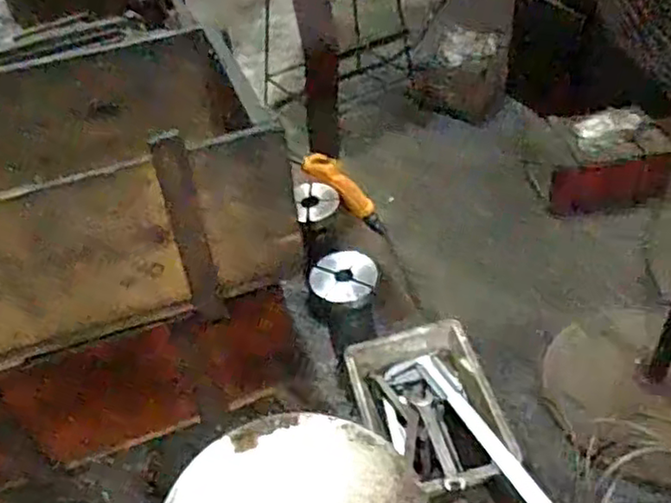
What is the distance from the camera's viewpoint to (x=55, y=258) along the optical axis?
0.509m

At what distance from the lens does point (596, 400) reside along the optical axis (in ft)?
4.923

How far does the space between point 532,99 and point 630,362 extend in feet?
3.425

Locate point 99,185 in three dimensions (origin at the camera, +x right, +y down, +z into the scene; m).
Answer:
(-0.172, -0.048, 0.488)

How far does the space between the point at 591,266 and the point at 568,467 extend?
670 mm

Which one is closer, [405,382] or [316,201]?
[405,382]

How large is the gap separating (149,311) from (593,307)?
151.5cm

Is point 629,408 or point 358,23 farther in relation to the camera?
point 358,23

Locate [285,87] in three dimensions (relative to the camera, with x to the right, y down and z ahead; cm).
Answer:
(-20.5, -67.7, 276.8)

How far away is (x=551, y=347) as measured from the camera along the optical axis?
1.661 metres

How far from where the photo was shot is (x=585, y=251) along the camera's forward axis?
73.22 inches

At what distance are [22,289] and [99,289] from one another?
0.056m

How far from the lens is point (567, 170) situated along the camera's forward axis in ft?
6.266

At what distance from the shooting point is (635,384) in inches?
58.66

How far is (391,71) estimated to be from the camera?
8.044 feet

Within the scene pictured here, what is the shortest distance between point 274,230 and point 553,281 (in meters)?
1.511

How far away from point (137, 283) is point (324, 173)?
0.397m

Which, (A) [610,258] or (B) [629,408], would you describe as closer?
(B) [629,408]

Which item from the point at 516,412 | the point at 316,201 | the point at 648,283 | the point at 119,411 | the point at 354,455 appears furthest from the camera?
the point at 648,283

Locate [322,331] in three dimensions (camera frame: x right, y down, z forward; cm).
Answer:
(-1.4, 9.2, 77.5)

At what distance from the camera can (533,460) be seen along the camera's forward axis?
4.565ft

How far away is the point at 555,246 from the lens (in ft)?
6.334

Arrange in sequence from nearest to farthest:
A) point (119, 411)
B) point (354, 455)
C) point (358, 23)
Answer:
point (354, 455) → point (119, 411) → point (358, 23)
